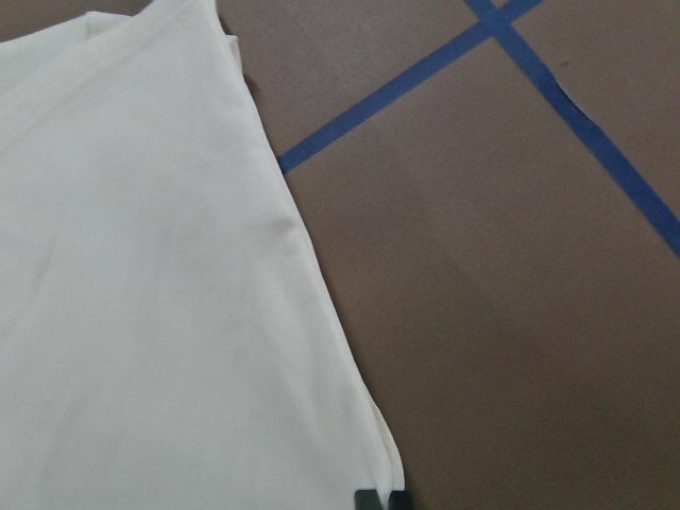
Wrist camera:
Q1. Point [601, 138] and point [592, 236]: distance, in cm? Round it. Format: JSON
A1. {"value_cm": 5}

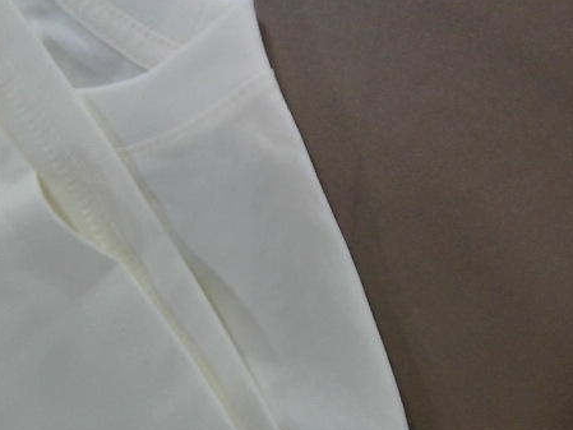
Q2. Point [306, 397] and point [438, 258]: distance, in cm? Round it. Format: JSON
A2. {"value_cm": 5}

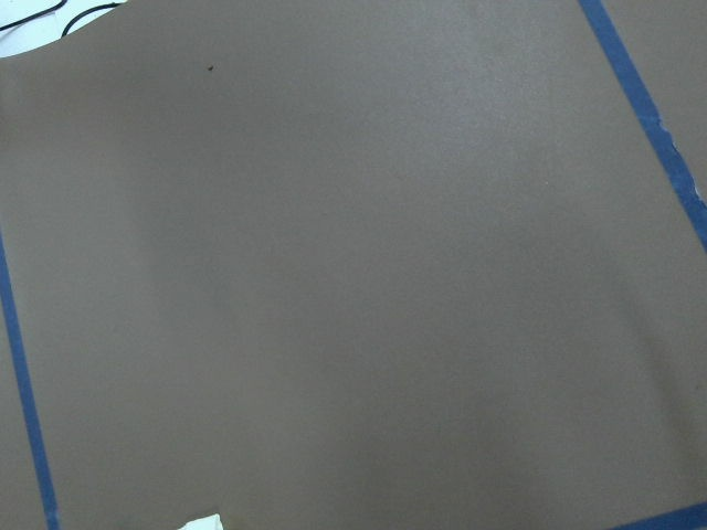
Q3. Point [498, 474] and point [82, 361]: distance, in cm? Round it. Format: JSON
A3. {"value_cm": 26}

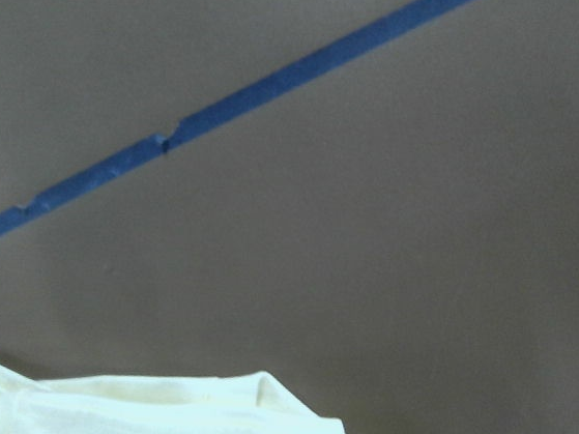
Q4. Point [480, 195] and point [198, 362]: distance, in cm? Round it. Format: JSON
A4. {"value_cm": 14}

